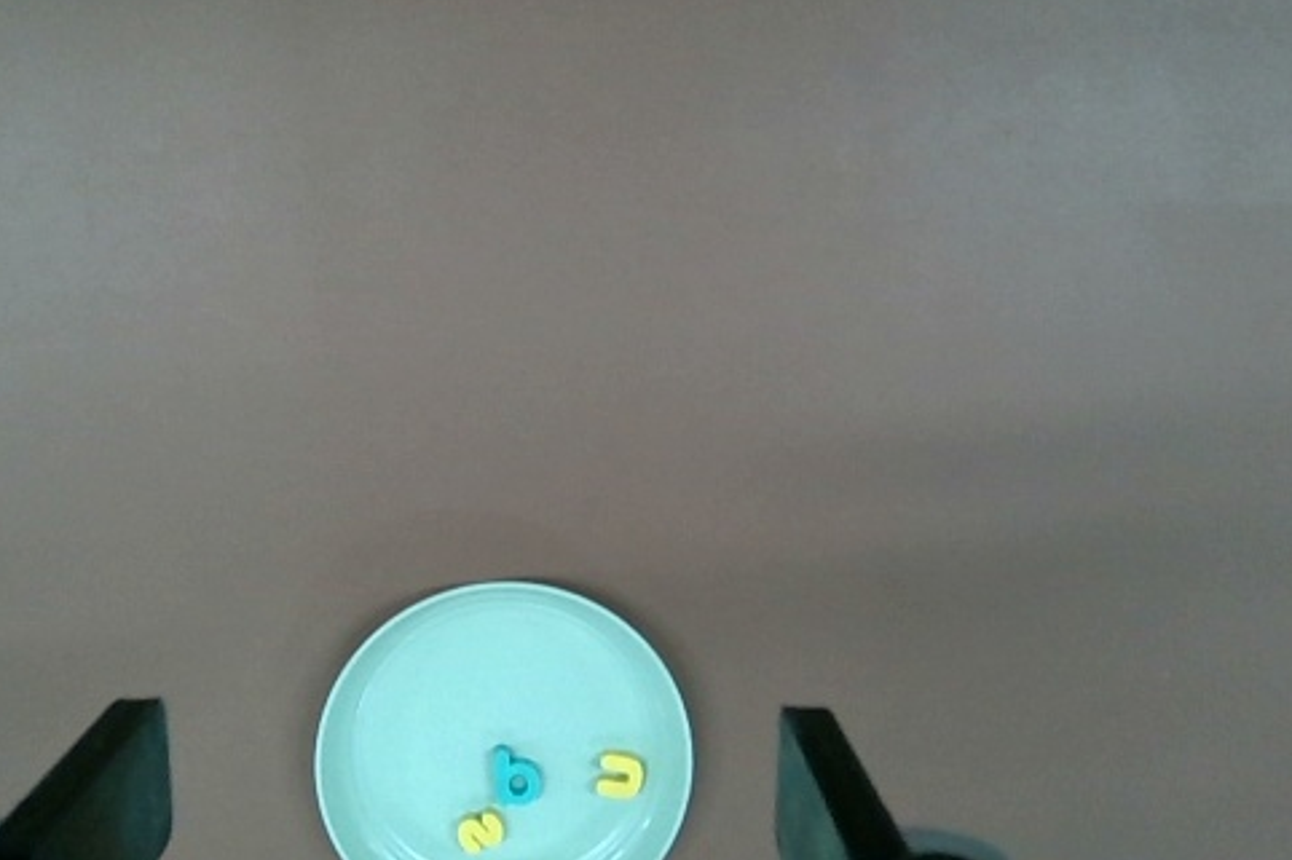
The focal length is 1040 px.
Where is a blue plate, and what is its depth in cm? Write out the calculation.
Pixel: (505, 743)
Edges: (317, 763), (690, 763)
Size in pixels = 690 − 317 = 373 px
Real size ≈ 20.1 cm
Distance = focal length × real size / size in pixels = 1040 × 20.1 / 373 = 56.0 cm
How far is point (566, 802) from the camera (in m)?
0.567
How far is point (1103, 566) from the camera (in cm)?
57.4
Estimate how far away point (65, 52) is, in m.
0.533
